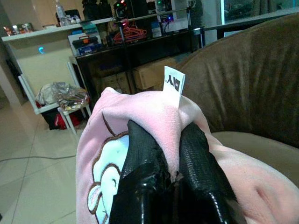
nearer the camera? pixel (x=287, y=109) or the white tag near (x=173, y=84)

The white tag near (x=173, y=84).

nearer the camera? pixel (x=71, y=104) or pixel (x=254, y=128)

Pixel (x=254, y=128).

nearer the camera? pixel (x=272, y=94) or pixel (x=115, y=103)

Pixel (x=115, y=103).

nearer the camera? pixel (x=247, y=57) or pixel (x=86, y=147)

Pixel (x=86, y=147).

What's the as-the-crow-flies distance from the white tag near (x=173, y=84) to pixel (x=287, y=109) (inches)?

23.5 inches.

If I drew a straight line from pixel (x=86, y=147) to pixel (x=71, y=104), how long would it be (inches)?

70.0 inches.

